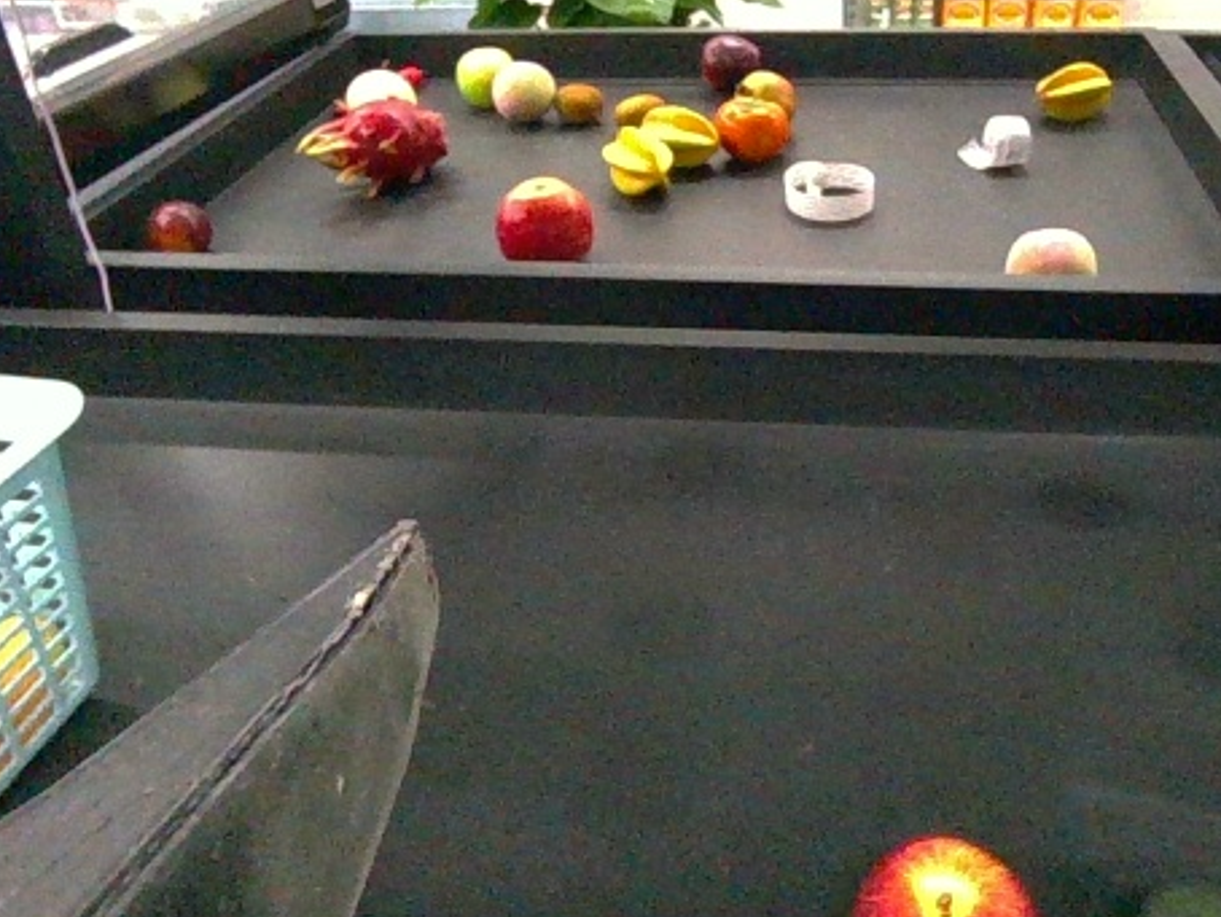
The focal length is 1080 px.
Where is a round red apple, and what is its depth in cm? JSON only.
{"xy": [939, 888], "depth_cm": 44.0}
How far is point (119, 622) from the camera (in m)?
0.650
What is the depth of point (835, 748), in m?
0.577
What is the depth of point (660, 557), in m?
0.701
